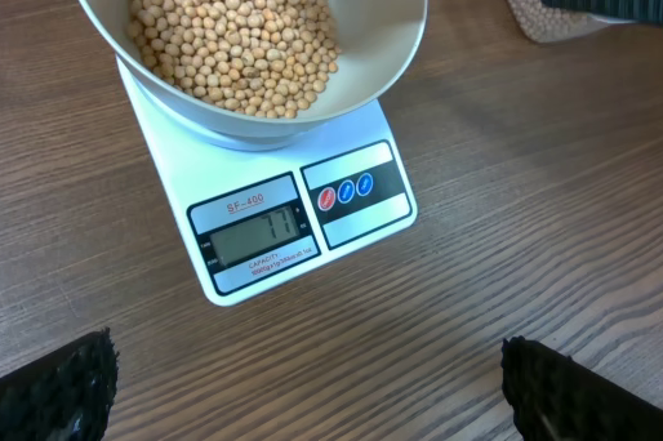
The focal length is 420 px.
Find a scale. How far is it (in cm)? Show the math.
Location: (283, 203)
Edge pixels: (164, 187), (380, 105)
Apparent size = sqrt((380 - 164)**2 + (187 - 105)**2) = 231 px
Physical size ~ 15.1 cm
Depth = focal length * physical size / apparent size = 420 * 15.1 / 231 = 27.5 cm
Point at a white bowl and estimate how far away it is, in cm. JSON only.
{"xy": [377, 3], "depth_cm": 24.4}
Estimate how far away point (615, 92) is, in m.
0.401
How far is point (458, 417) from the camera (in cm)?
28.8
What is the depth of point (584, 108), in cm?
38.3
